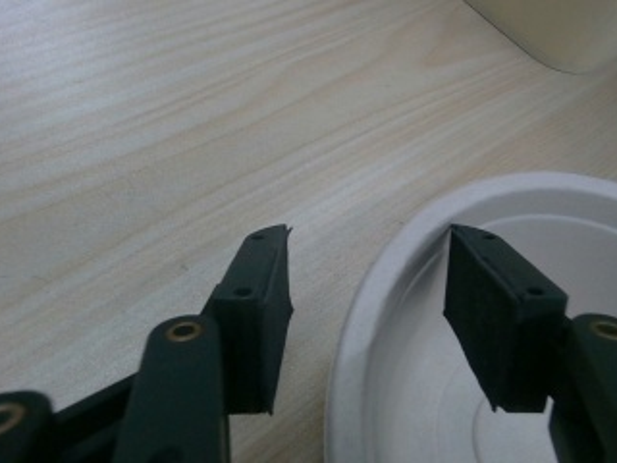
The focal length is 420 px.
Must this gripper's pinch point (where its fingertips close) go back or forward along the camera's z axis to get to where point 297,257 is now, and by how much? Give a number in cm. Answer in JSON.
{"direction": "forward", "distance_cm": 2.7}

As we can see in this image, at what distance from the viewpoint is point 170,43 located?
17.6 centimetres

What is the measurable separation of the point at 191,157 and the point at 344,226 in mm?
59

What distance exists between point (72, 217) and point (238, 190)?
52 mm

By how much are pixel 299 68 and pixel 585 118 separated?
0.458 feet

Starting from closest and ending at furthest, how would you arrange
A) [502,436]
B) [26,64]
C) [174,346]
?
[174,346] < [502,436] < [26,64]

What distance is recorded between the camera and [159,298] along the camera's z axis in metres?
0.126

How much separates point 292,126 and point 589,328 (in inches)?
5.01

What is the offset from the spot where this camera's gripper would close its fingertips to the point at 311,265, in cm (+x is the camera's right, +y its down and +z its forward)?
(-1.7, 0.5, 2.6)

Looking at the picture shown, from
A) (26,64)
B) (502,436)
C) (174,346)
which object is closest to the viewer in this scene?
(174,346)

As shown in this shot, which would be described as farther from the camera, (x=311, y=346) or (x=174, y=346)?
(x=311, y=346)

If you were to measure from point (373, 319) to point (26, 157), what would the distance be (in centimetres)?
12.7

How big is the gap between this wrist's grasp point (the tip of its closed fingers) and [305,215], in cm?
4.1

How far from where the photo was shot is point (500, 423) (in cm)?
11.0

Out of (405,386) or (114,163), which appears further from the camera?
(114,163)

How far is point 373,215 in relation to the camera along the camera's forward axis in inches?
5.90

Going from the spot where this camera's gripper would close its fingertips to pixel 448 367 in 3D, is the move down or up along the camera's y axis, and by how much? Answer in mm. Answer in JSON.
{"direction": "down", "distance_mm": 30}

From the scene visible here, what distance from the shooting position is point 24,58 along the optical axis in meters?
0.162

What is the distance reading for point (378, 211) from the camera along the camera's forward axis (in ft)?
0.496

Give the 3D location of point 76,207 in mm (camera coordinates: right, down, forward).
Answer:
(-73, -8, 136)

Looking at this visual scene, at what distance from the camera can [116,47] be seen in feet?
0.561

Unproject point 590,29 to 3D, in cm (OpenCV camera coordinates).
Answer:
(13.1, -9.4, 18.4)

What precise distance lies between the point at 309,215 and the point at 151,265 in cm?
5.3

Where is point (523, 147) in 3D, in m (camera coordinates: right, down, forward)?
(0.095, -0.037, 0.177)

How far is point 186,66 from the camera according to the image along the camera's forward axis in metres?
0.171

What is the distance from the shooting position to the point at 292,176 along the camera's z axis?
0.153 metres

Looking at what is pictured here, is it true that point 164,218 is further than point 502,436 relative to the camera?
Yes
